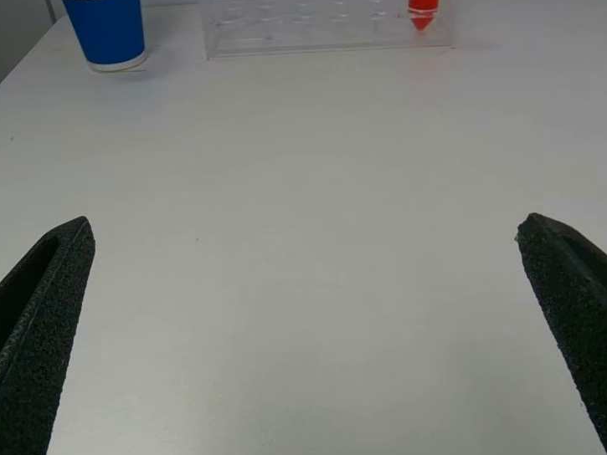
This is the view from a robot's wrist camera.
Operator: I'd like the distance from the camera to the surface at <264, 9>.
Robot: 57.3 centimeters
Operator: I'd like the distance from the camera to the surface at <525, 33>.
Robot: 56.3 centimeters
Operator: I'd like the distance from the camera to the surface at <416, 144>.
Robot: 41.2 centimeters
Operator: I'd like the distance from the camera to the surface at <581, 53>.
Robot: 52.4 centimeters
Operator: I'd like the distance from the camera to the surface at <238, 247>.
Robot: 32.9 centimeters
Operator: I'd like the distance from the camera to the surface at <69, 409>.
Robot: 24.4 centimeters
